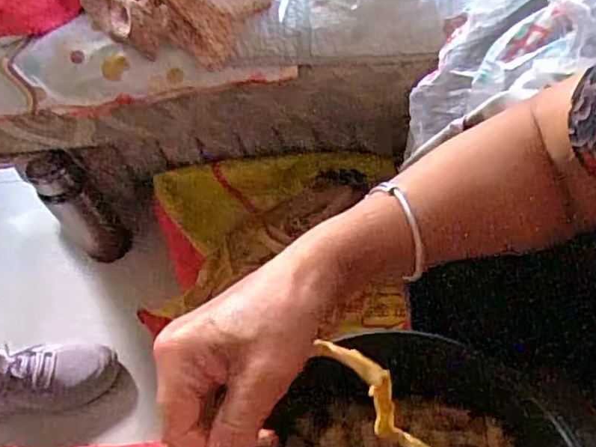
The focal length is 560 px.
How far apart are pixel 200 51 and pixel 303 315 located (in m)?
0.482

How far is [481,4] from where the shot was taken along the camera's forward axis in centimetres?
49.6

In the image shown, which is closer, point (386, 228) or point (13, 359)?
point (386, 228)

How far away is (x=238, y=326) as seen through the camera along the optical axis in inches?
10.96

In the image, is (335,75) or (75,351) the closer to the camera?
(335,75)

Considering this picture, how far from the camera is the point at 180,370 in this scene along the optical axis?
0.276m

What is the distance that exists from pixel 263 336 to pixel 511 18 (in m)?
0.464

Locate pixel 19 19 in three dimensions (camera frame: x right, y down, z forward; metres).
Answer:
(-0.333, -0.249, 0.727)

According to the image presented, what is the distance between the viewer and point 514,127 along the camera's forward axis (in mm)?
351

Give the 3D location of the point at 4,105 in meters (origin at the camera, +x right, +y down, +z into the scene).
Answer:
(-0.352, -0.145, 0.737)

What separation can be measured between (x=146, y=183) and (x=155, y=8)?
15.68 inches

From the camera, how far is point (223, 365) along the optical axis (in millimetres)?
279

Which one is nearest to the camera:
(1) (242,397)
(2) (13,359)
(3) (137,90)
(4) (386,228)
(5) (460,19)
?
(1) (242,397)

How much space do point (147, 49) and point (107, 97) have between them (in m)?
0.083

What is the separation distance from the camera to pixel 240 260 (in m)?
0.975

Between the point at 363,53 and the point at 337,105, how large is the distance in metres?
0.086

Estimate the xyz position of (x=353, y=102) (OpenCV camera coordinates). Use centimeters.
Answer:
(7.5, -16.0, 73.1)

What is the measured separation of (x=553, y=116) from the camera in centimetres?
34.2

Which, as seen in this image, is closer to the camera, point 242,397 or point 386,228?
point 242,397

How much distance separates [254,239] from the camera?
97.7cm

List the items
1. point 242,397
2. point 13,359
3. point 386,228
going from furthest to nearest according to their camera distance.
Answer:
point 13,359, point 386,228, point 242,397

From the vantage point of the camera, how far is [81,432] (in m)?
0.962

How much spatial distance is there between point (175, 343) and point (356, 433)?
317 millimetres
